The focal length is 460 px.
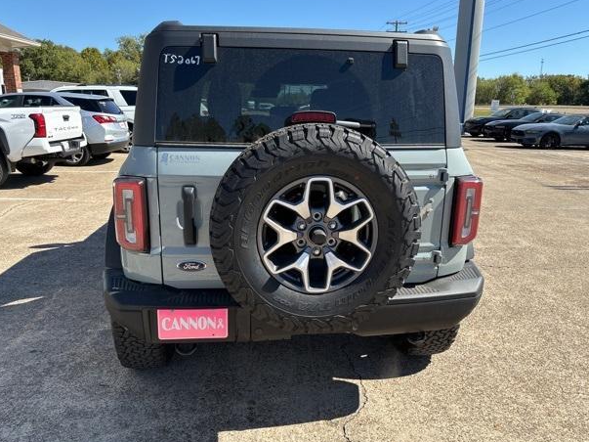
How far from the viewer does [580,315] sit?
3897mm

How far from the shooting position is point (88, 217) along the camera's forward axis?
21.8 feet

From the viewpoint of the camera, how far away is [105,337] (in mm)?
3366

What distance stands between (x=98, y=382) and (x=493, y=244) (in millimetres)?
4827

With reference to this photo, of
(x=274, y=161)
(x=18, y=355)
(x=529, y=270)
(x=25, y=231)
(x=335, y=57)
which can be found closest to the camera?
(x=274, y=161)

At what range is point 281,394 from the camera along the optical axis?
9.13 feet

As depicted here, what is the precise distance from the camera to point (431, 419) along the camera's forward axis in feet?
8.49

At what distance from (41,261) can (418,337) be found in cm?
395

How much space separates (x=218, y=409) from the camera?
8.64ft

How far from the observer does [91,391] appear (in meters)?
2.75

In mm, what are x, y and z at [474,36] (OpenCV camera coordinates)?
(10394, -10650, 26876)

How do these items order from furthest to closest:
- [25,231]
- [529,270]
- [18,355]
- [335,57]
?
[25,231] → [529,270] → [18,355] → [335,57]

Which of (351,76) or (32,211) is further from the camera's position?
(32,211)

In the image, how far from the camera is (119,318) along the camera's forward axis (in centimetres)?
240

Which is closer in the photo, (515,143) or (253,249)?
(253,249)

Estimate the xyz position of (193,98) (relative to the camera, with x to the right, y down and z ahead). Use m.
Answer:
(-0.53, -0.64, 2.44)

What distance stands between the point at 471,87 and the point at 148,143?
2811 cm

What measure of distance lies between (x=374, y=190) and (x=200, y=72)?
111 cm

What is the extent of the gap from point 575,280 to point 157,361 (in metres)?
4.11

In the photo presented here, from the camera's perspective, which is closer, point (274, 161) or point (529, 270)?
point (274, 161)

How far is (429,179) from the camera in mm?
2541

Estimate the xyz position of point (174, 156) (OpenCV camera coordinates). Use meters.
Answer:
(-0.62, -0.33, 2.37)

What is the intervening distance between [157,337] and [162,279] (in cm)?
30
